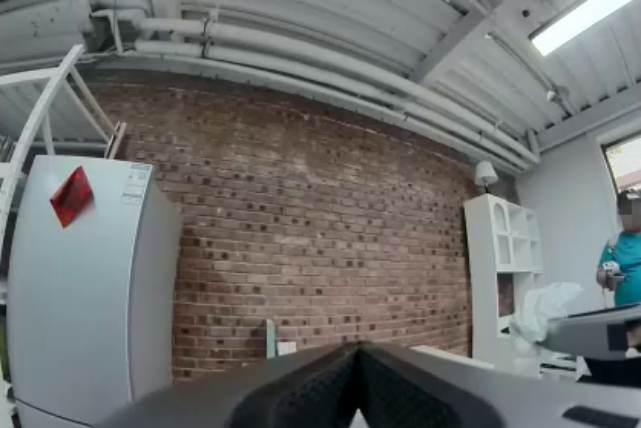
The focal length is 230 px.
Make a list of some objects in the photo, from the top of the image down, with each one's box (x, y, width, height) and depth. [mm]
1. white table lamp: [475, 161, 23, 31], 1857 mm
2. white bookcase: [465, 195, 79, 172], 1727 mm

